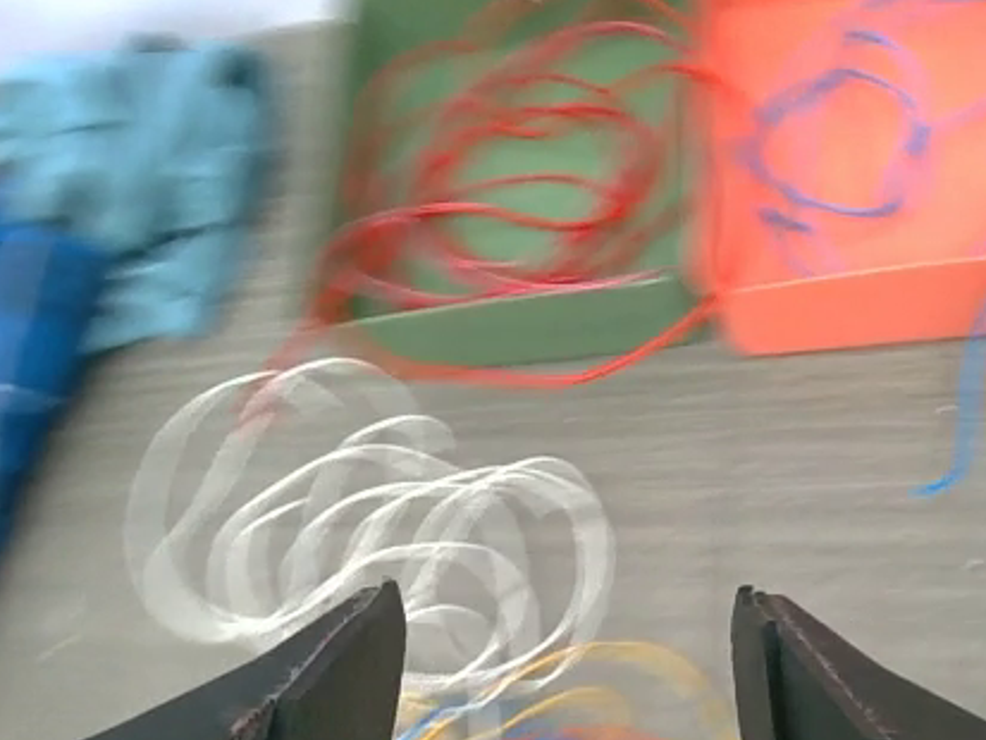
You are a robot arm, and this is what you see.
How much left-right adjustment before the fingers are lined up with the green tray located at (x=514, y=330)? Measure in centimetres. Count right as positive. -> -3
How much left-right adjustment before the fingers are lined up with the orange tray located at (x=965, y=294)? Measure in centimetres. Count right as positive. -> 14
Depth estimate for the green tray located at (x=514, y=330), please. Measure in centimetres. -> 42
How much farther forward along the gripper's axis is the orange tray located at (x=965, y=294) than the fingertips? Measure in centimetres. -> 20
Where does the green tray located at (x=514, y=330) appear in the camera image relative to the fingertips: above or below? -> above
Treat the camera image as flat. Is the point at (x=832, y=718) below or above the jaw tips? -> below
